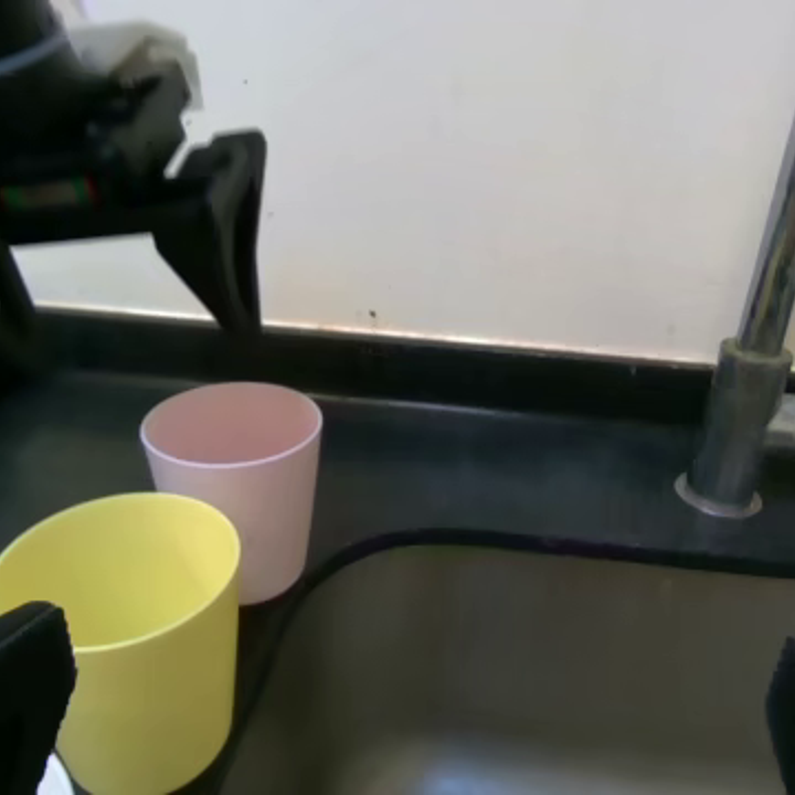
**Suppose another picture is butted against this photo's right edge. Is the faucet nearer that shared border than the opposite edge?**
yes

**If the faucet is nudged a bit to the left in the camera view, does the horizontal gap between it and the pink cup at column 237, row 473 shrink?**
yes

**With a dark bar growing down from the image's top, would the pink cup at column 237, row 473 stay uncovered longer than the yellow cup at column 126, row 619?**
no

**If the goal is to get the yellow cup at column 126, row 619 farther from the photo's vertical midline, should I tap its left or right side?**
right

